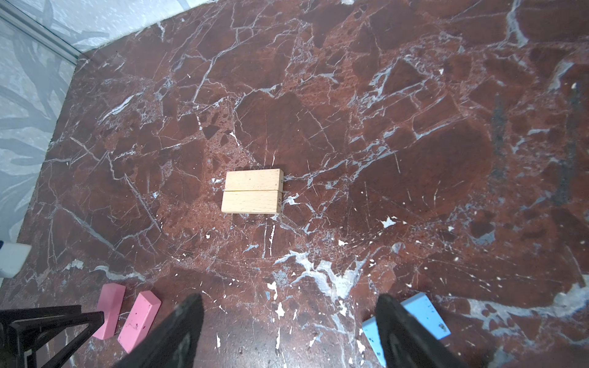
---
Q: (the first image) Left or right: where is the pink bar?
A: left
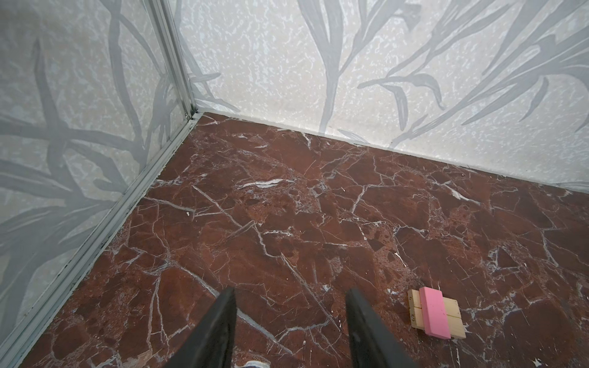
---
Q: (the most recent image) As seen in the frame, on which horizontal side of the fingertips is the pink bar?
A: right
